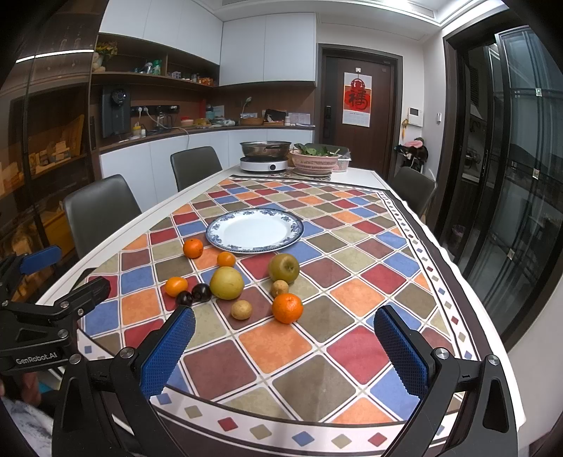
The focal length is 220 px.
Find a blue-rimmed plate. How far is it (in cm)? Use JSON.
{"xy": [251, 230], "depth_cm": 48.7}
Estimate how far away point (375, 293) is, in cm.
32.0
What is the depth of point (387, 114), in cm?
201.6
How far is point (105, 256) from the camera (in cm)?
37.8
